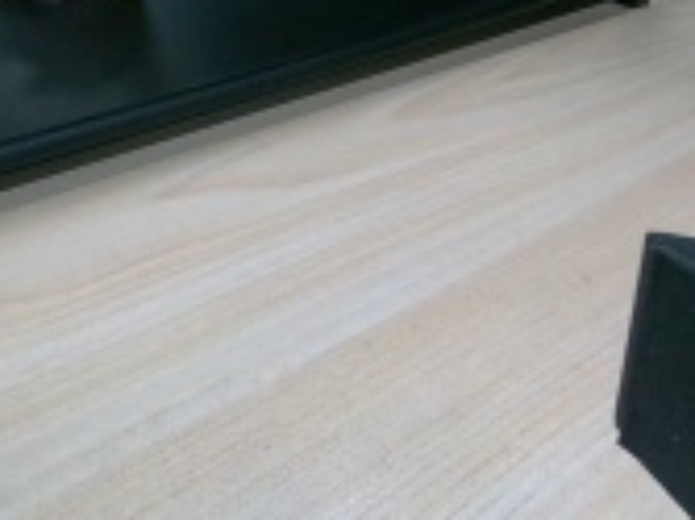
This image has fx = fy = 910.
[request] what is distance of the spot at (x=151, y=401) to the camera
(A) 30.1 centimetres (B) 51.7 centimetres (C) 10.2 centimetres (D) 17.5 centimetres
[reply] (D)
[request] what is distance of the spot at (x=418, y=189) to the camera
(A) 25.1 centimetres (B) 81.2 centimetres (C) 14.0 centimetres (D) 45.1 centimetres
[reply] (A)
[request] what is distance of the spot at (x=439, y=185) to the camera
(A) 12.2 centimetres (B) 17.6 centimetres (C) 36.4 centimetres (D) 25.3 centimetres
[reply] (D)
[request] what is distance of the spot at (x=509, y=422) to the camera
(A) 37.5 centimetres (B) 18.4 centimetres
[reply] (B)
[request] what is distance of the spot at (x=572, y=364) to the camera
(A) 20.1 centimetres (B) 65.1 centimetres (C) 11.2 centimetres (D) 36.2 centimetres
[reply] (A)
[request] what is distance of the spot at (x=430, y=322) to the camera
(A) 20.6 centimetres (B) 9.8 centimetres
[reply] (A)
